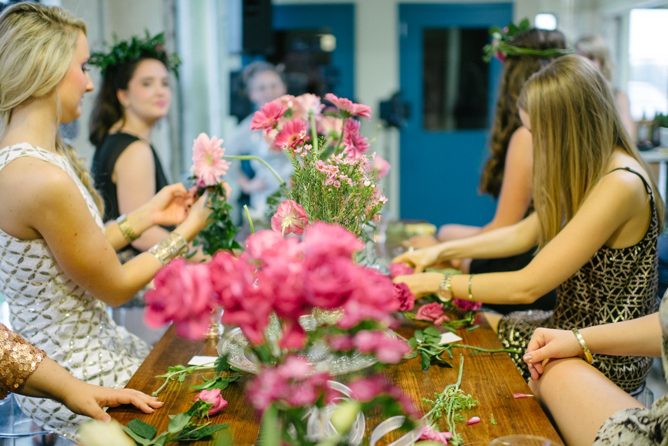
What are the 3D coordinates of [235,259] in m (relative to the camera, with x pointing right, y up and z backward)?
(-0.13, -0.05, -0.72)

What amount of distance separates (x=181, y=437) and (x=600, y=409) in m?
0.78

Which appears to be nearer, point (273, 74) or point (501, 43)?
point (501, 43)

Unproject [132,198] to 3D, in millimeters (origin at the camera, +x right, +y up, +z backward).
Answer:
(-866, 105, -2430)

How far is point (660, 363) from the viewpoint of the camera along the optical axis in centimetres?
309

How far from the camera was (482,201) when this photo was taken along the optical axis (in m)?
5.95

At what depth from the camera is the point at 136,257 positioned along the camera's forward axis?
1.57m

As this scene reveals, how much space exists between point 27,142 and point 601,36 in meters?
6.63

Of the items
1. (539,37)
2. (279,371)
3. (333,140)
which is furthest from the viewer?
(539,37)

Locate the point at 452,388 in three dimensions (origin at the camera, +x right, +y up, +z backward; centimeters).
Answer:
(24, -34, -115)

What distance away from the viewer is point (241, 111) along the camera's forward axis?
5046mm

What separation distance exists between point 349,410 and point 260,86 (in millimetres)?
4105

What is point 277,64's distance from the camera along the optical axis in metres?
5.73

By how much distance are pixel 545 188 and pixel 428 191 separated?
432 centimetres

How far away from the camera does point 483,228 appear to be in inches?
102

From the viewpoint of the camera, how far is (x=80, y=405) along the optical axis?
1180 mm

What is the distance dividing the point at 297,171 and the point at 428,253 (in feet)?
2.30

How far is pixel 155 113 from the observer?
9.09 feet

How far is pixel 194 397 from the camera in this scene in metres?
1.17

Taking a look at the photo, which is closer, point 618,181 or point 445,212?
point 618,181

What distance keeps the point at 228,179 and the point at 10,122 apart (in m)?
4.05

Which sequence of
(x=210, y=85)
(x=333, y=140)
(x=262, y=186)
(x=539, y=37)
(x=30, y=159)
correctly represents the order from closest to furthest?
(x=30, y=159)
(x=333, y=140)
(x=539, y=37)
(x=262, y=186)
(x=210, y=85)
